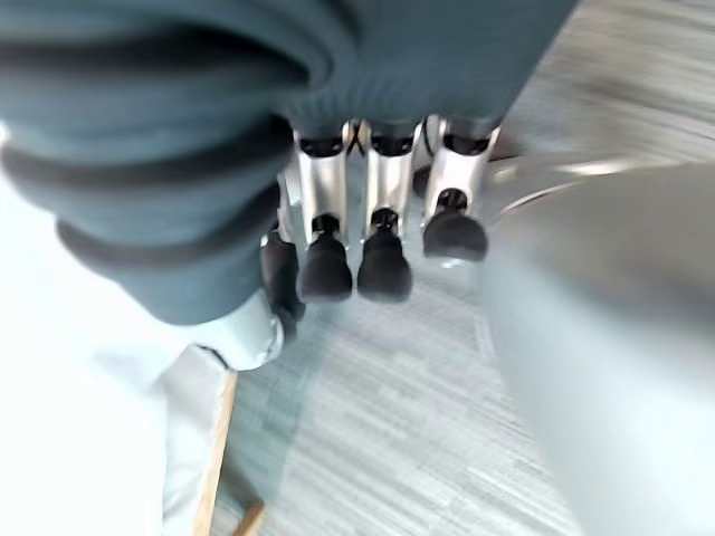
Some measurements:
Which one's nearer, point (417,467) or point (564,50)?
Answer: point (564,50)
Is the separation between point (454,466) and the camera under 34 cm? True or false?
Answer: false
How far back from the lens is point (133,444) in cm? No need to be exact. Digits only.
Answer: 36
